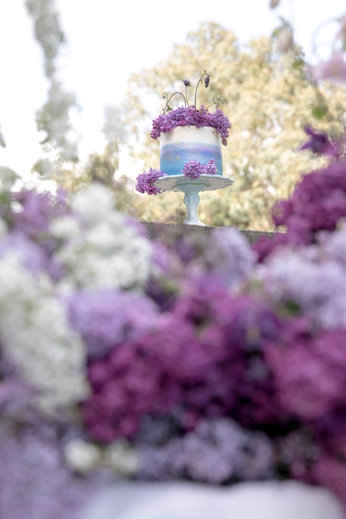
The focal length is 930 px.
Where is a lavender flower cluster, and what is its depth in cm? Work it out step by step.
Location: (190, 120)
Edge pixels: (153, 121), (229, 120)
Size in pixels = √((229 − 153)² + (121 − 120)²) = 76 px
Physical size ≈ 21.6 cm
Depth = focal length × physical size / size in pixels = 930 × 21.6 / 76 = 264.3 cm
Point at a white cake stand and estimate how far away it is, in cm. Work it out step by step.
Location: (192, 190)
Edge pixels: (154, 184), (231, 185)
Size in pixels = √((231 − 154)² + (185 − 184)²) = 77 px
Physical size ≈ 22.8 cm
Depth = focal length × physical size / size in pixels = 930 × 22.8 / 77 = 275.4 cm
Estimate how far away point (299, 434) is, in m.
1.208
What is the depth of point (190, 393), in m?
1.208
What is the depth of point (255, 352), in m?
1.216
